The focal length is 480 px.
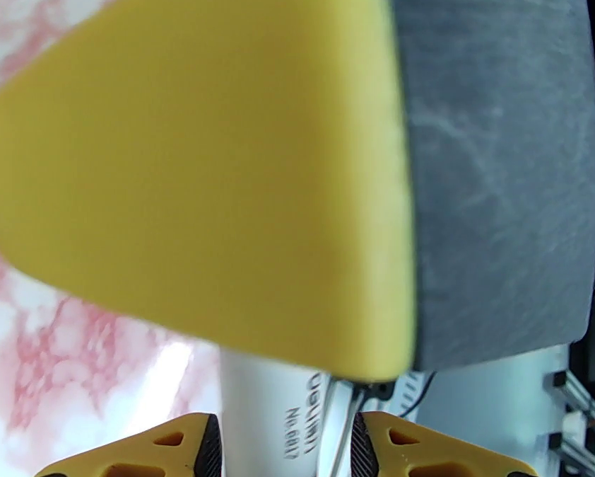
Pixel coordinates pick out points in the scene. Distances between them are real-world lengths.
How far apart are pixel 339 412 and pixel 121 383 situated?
0.598 ft

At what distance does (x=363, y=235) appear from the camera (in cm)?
3.0

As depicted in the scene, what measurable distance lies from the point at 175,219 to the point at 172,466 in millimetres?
58

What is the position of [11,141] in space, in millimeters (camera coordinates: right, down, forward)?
(-24, -8, 34)

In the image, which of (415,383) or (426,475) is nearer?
(426,475)

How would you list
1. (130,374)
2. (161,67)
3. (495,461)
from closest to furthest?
(161,67) → (495,461) → (130,374)

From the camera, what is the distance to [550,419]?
0.651 m

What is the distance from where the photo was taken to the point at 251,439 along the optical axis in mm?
72

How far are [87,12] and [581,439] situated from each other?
964mm

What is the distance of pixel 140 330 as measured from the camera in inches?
10.84

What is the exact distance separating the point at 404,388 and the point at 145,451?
375mm

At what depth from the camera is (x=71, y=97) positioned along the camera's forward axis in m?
0.031

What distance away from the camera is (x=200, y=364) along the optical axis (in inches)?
11.67

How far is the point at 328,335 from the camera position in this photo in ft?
0.107

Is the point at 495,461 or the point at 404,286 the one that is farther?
the point at 495,461

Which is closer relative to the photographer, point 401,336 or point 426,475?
point 401,336

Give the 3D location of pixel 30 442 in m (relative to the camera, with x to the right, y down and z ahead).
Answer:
(-0.142, 0.114, 0.209)

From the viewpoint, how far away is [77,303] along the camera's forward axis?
252 mm

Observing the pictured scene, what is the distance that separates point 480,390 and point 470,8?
56.3 centimetres

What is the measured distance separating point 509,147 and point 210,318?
2.6cm

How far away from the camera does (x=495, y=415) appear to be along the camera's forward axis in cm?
52.7

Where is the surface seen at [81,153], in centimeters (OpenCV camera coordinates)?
(-1.6, -0.6, 3.3)

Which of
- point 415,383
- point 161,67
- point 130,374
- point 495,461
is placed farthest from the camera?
point 415,383
